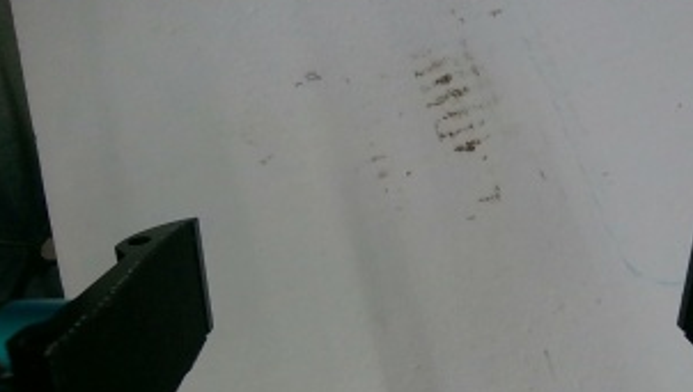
point (x=148, y=264) distance to camera (inches) ... 3.2
point (x=115, y=161) depth (inches) ... 11.8
lens-to-point (x=69, y=161) distance (inches) ... 11.8
point (x=616, y=289) camera range (inches) ... 10.8
point (x=641, y=79) depth estimate (inches) ... 12.0
camera depth of point (x=297, y=351) (inches) ... 10.6
point (x=590, y=361) depth estimate (inches) ... 10.4
